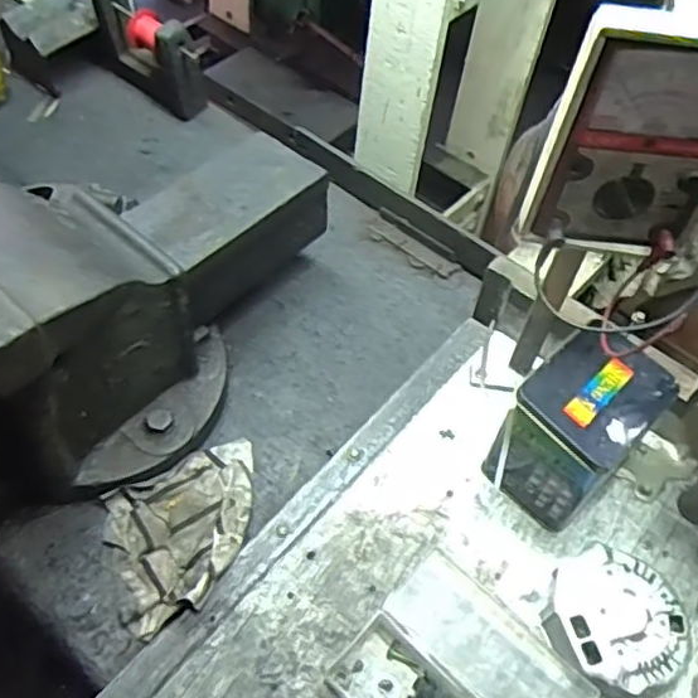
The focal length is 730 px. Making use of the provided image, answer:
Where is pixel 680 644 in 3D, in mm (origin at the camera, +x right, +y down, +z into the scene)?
(263, 234, 602)

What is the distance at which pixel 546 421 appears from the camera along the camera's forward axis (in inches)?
23.14

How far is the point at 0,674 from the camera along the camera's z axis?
130.7 centimetres

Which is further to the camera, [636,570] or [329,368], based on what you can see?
[329,368]

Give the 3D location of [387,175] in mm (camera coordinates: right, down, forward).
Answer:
(55, -250, 1039)

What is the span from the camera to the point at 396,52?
0.895 metres

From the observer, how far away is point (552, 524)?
0.678m

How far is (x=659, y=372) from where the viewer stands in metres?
0.631

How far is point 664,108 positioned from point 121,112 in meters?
0.766

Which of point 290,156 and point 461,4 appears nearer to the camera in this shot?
point 290,156

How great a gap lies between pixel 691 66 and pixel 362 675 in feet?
1.634

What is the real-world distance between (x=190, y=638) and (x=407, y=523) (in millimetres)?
211

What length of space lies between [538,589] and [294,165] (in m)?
0.465

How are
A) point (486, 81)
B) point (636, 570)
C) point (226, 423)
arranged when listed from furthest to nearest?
point (486, 81) > point (226, 423) > point (636, 570)

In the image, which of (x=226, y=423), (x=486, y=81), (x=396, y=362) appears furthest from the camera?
(x=486, y=81)

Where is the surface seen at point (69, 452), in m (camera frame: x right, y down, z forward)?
(-0.246, 0.091, 0.635)

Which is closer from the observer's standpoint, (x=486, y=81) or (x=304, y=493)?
(x=304, y=493)

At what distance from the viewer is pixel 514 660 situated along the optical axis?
0.603 metres

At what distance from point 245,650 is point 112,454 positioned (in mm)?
218

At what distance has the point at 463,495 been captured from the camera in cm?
69.5

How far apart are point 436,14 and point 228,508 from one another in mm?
592

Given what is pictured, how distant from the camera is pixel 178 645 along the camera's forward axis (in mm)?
605

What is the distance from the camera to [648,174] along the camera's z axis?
498 mm
